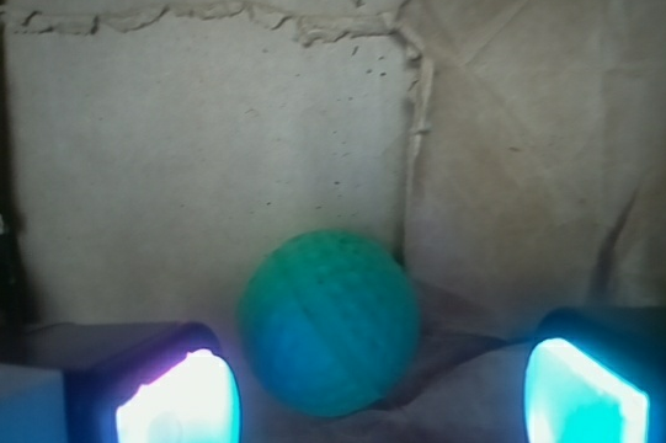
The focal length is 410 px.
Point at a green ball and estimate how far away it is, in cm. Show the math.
Location: (328, 309)
Edges: (250, 362), (409, 282)
Span in the image = √((409 - 250)² + (362 - 282)²) = 178 px
Real span ≈ 3.4 cm
Depth = focal length × real span / span in the image = 410 × 3.4 / 178 = 7.8 cm
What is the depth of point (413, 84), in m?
0.100
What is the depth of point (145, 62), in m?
0.094
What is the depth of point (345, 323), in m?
0.073
